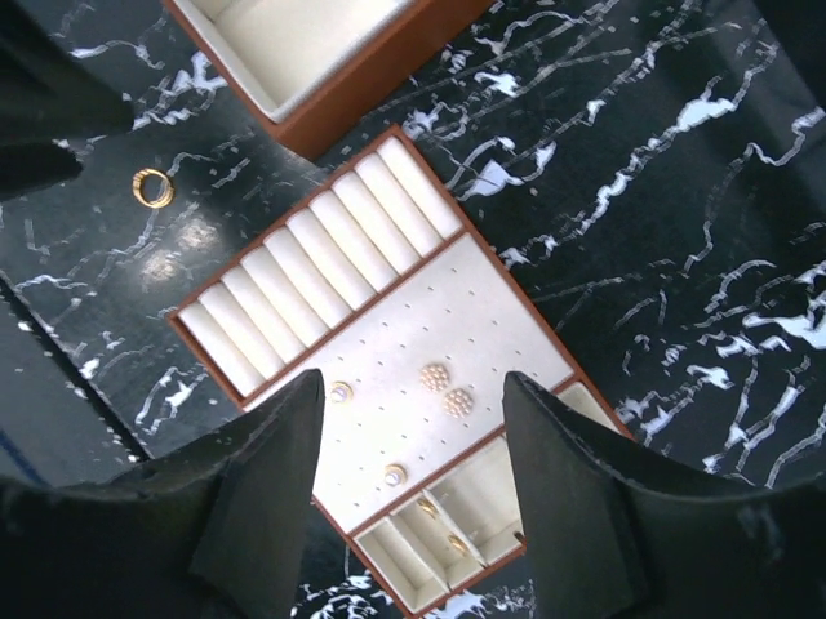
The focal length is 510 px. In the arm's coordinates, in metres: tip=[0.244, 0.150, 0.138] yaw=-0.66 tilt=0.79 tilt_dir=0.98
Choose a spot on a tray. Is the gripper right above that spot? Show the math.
Tray: at (426, 303)
Where the gripper would land: (428, 335)
Offset right in the picture ~ -0.001 m
Offset up in the picture ~ 0.016 m
Picture right, in the arm's axes = (cos(yaw), sin(yaw)) = (cos(-0.66), sin(-0.66)) = (0.790, -0.613)
Picture up, in the arm's axes = (-sin(yaw), cos(yaw)) = (0.613, 0.790)
Move = offset right * picture right + offset up * picture up = -0.001 * (0.790, -0.613) + 0.016 * (0.613, 0.790) = (0.009, 0.013) m
New position = tip + move = (0.244, 0.150) + (0.009, 0.013) = (0.253, 0.163) m
Length of the move = sqrt(0.009**2 + 0.013**2) = 0.016 m
Lined up (within 0.02 m)? 0.016 < 0.02, so yes
